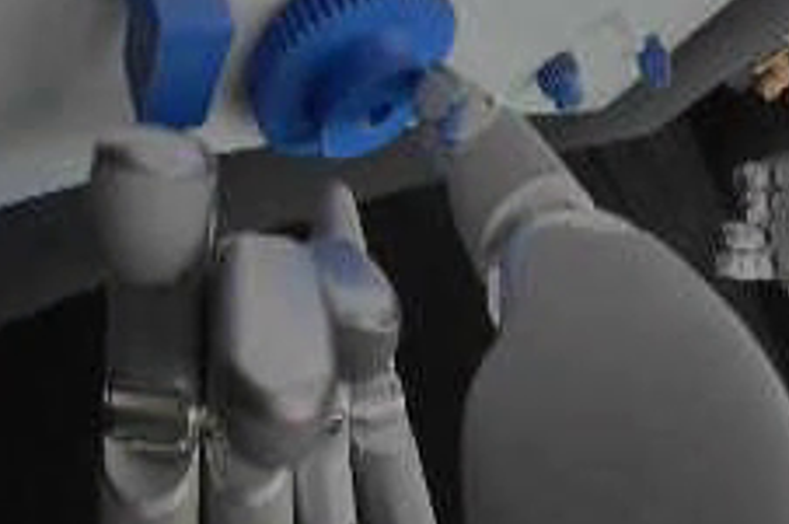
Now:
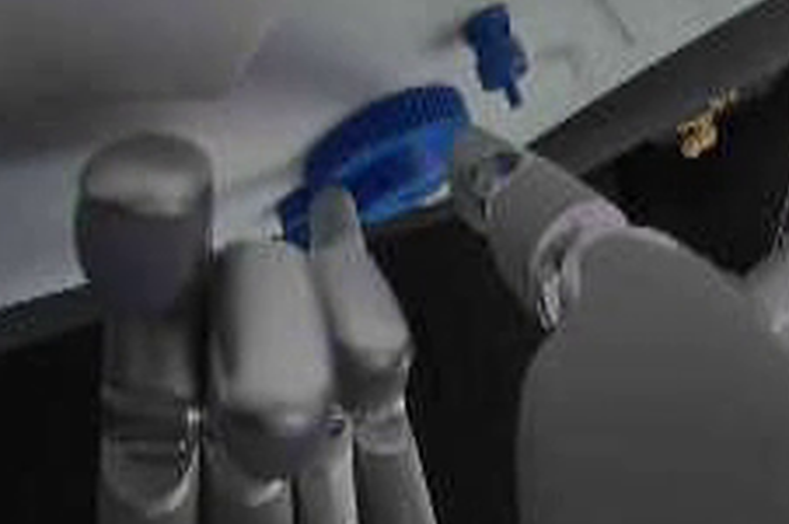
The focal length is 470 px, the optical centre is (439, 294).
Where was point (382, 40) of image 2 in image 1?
out of view
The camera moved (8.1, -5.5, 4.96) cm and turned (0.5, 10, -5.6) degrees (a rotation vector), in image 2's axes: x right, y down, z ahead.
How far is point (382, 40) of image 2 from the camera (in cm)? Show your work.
In image 1: out of view, so can't triangulate
Depth by eye ≈ 10.5 cm
